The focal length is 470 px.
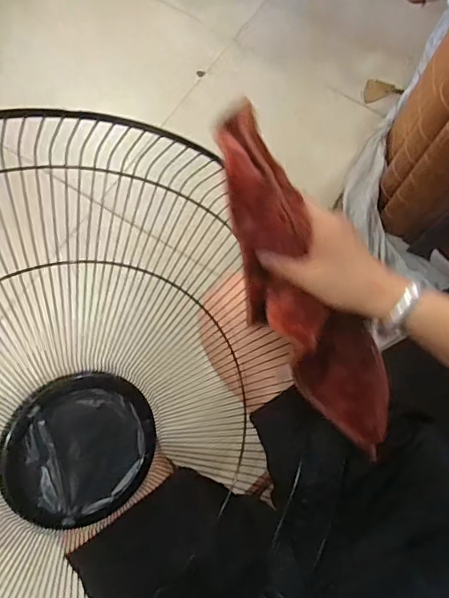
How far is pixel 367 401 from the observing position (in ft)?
1.439

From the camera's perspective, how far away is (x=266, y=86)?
1.169 m

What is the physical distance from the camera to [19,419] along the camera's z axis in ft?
1.154

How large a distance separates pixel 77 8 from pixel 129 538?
52.14 inches

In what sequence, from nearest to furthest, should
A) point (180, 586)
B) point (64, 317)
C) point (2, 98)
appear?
point (64, 317), point (180, 586), point (2, 98)

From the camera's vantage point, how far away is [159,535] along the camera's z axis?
1.574 ft

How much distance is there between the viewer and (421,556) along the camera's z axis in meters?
0.415

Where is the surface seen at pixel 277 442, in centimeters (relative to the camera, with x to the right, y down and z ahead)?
(5.4, 14.8, 48.2)

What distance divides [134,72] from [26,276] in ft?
3.458

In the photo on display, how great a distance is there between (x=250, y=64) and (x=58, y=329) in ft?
3.490

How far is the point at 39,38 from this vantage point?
1242 mm

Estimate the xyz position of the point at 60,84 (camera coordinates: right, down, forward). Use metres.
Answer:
(-0.424, -0.555, 1.209)

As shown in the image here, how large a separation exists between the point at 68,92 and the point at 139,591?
114.8 centimetres

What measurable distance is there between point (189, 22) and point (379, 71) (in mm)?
512

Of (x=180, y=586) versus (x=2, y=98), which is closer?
(x=180, y=586)

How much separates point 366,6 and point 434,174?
2.422ft

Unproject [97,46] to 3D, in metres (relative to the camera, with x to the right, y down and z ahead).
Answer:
(-0.337, -0.671, 1.239)

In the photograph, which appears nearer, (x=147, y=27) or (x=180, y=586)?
(x=180, y=586)

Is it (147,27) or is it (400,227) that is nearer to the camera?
(400,227)

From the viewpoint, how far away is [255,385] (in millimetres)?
462

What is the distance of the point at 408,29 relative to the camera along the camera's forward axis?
1.249 metres

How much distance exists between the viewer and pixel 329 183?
1116 mm

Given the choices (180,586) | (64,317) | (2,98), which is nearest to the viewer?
(64,317)
